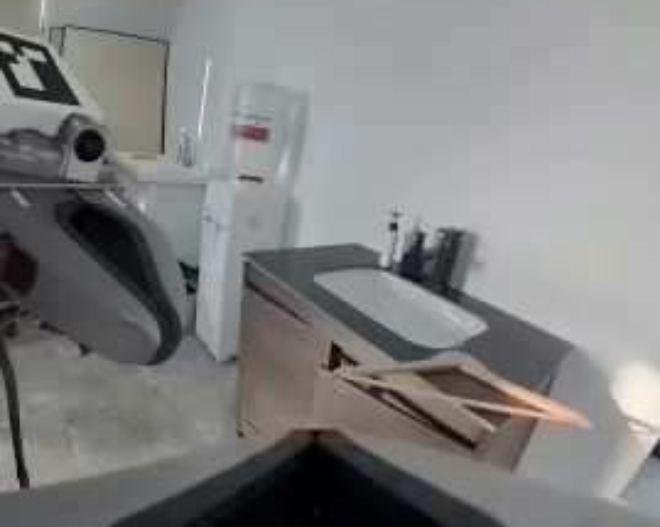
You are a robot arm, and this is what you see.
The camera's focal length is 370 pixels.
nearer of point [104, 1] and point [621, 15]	Point [621, 15].
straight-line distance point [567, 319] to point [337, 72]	112.2 cm.
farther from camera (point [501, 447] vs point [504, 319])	Point [504, 319].
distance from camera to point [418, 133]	107.7 cm.
